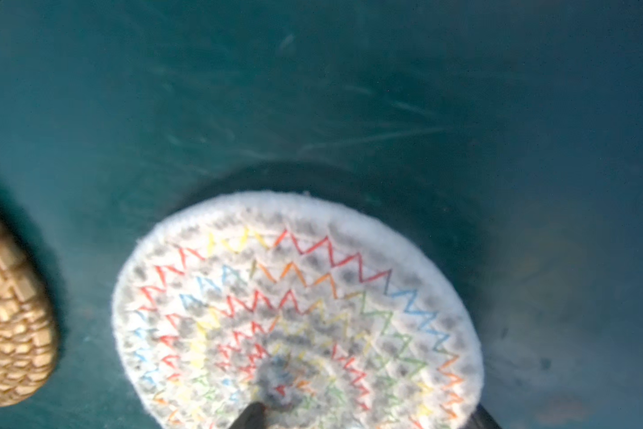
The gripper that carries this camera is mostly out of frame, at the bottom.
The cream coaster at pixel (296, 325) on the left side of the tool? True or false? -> True
